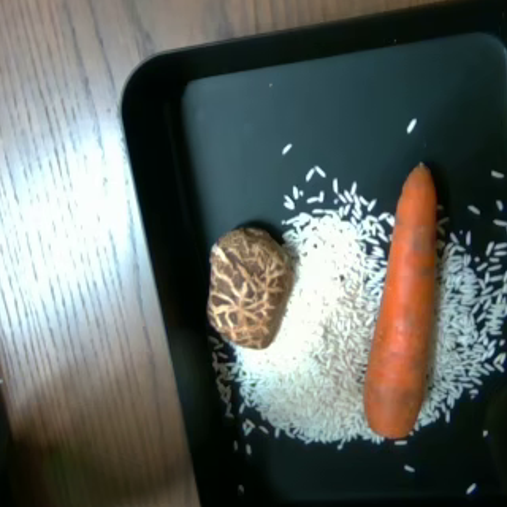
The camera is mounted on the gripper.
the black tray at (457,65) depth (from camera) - 239 mm
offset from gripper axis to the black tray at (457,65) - Right by 98 mm and up by 37 mm
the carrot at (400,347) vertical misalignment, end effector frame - Down by 89 mm
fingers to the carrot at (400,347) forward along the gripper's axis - 130 mm
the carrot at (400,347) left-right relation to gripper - Right
